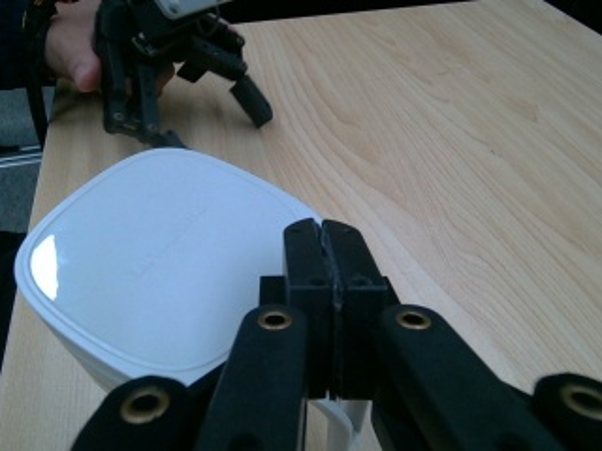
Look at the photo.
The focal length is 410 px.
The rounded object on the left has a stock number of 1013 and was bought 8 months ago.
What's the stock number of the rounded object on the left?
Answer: 1013
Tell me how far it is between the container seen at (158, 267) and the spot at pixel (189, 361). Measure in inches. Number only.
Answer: 1.1
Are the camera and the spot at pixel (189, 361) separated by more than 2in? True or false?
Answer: true
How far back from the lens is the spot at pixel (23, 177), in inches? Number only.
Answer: 44.6
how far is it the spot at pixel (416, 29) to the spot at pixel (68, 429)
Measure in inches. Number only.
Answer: 19.6
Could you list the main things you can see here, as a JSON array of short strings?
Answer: ["white container with a lid", "wooden table", "black gripper in the foreground", "another black gripper", "person's hand"]
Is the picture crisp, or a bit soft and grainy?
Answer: a bit soft and grainy
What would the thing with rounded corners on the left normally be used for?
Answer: holding or storing things
